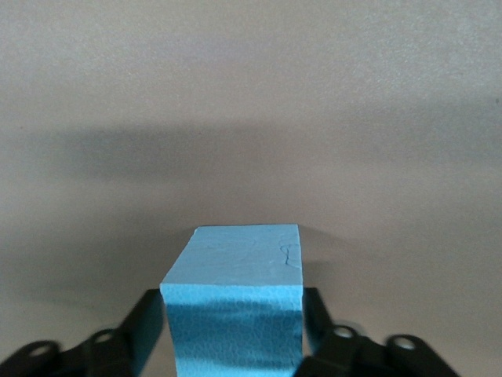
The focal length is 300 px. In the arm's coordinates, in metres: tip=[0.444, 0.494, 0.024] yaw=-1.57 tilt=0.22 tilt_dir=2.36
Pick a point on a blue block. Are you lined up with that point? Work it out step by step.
Blue block: at (232, 288)
Going straight down, the gripper lands at: (232, 300)
Offset right in the picture ~ 0.006 m
Offset up in the picture ~ 0.028 m
Picture right, in the arm's axes = (cos(yaw), sin(yaw)) = (cos(-1.57), sin(-1.57)) = (0.001, -1.000)
Picture up, in the arm's axes = (-sin(yaw), cos(yaw)) = (1.000, 0.001)
Move = offset right * picture right + offset up * picture up = 0.006 * (0.001, -1.000) + 0.028 * (1.000, 0.001) = (0.028, -0.006) m
New position = tip + move = (0.444, 0.494) + (0.028, -0.006) = (0.472, 0.488) m
Distance to move = sqrt(0.028**2 + (-0.006)**2) = 0.029 m
Lined up (within 0.02 m)? 0.029 >= 0.02, so no
